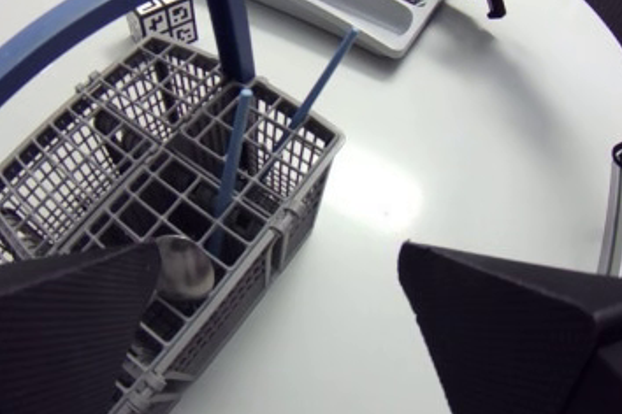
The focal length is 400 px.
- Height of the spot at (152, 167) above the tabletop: 11.9 centimeters.
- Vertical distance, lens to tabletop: 28.7 centimeters.
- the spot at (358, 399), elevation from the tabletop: 0.0 centimeters.
